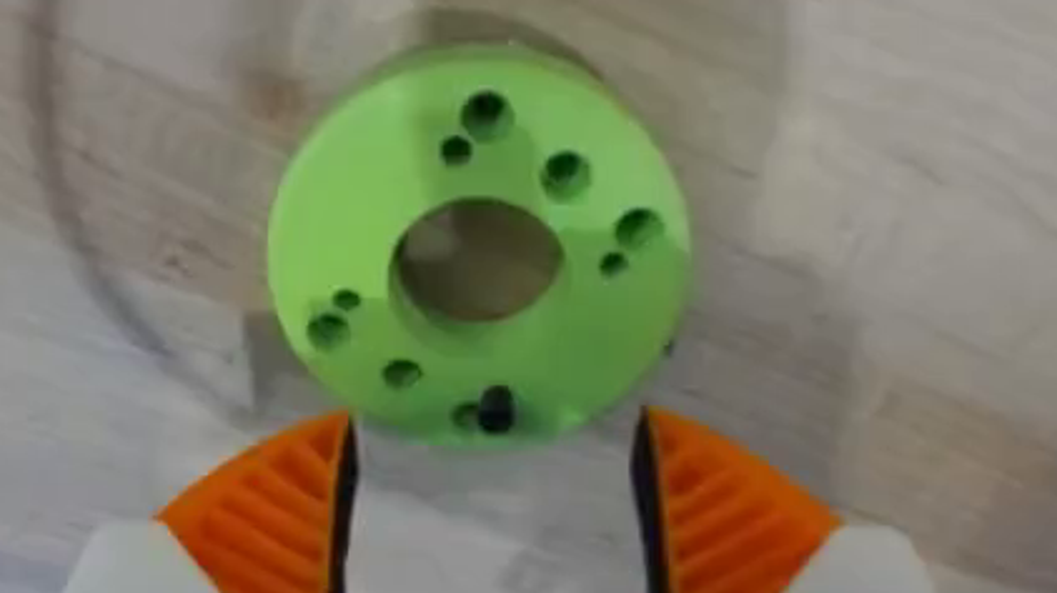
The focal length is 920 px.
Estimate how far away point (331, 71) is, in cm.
18.9
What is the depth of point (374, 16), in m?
0.183
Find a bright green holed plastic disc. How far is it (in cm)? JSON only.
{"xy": [482, 123], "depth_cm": 17.8}
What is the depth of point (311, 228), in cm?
18.6
